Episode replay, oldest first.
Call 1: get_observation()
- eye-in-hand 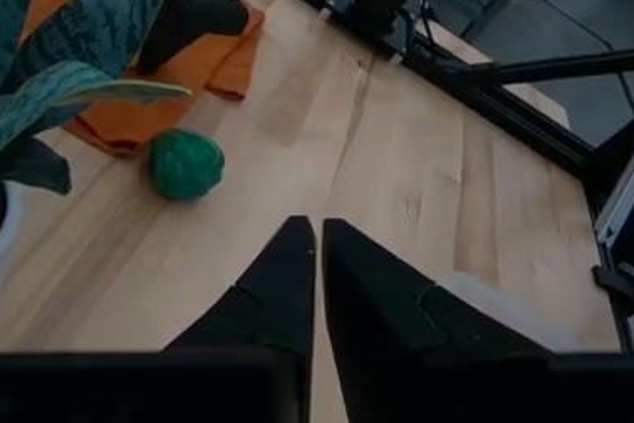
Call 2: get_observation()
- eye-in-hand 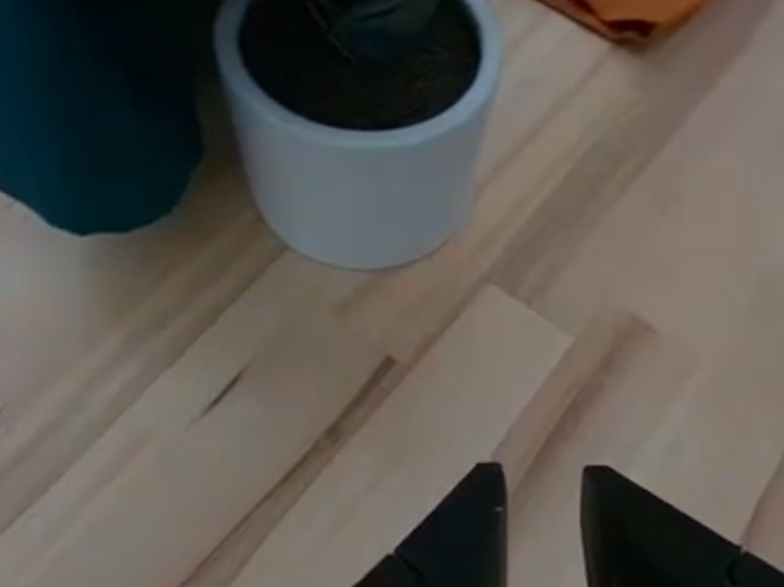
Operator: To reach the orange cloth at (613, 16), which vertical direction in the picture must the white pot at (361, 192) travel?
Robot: up
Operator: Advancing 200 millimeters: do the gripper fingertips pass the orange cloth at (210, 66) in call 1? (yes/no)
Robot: no
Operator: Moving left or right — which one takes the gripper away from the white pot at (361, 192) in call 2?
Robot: right
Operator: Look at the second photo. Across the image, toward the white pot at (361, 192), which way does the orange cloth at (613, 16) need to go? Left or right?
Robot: left
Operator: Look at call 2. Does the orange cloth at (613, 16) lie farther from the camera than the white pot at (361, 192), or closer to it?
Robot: farther
